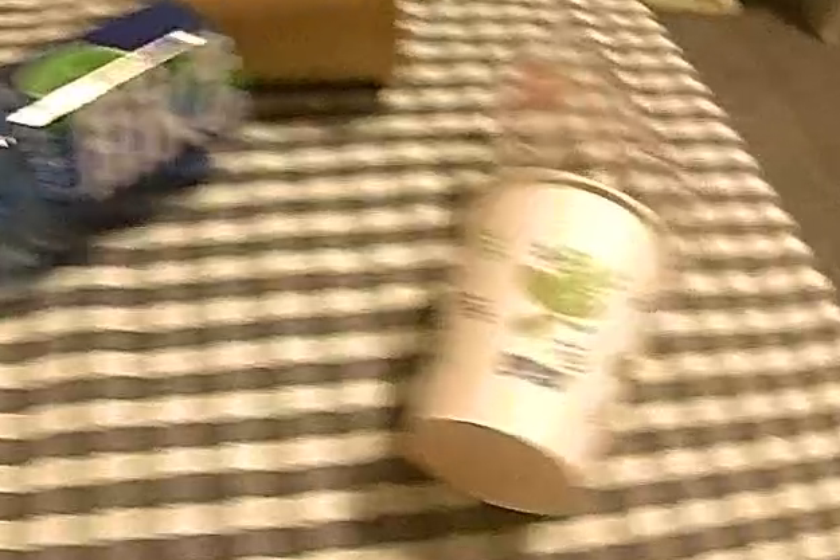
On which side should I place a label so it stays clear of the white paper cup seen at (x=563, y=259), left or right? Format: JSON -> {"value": "left"}
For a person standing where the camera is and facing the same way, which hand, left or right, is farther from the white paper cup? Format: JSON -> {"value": "left"}
